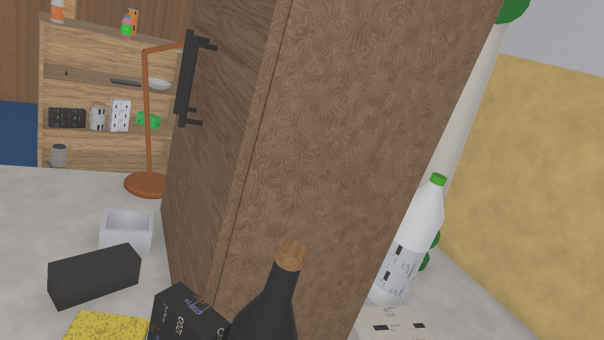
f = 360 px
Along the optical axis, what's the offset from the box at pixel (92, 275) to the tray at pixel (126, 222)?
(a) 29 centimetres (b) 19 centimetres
b
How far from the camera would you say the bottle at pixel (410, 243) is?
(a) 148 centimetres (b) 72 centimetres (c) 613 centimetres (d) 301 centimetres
b
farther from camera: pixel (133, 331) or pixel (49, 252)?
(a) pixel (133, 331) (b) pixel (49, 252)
b
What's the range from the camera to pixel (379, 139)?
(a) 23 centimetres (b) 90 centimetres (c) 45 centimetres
c
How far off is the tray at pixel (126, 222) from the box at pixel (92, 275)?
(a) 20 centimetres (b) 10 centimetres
a
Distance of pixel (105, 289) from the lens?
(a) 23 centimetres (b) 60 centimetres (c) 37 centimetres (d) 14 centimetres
b
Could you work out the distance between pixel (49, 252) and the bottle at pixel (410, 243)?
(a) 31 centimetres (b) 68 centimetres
b
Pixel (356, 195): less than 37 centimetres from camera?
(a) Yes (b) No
b
